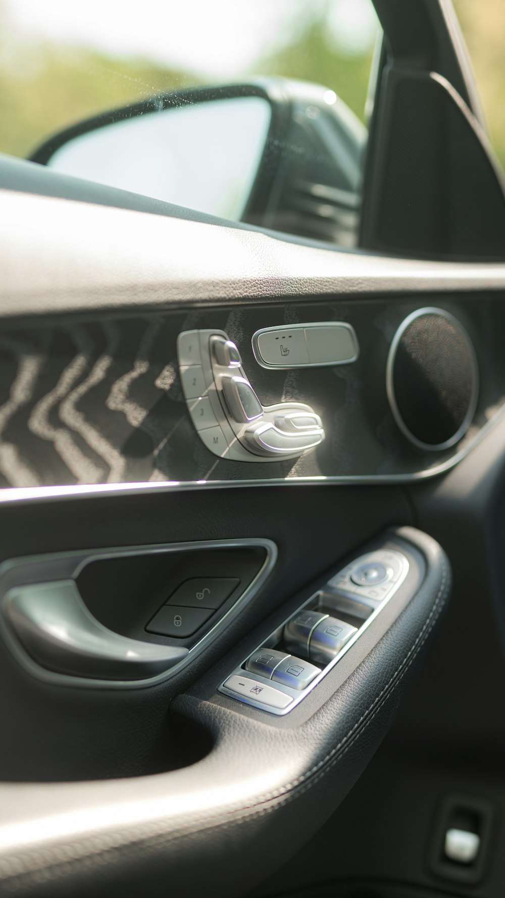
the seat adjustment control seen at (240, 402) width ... 9.2 centimeters
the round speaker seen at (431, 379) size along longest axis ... 9.6 centimeters
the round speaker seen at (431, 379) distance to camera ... 69.8 centimeters
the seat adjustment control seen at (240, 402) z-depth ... 56.6 centimeters
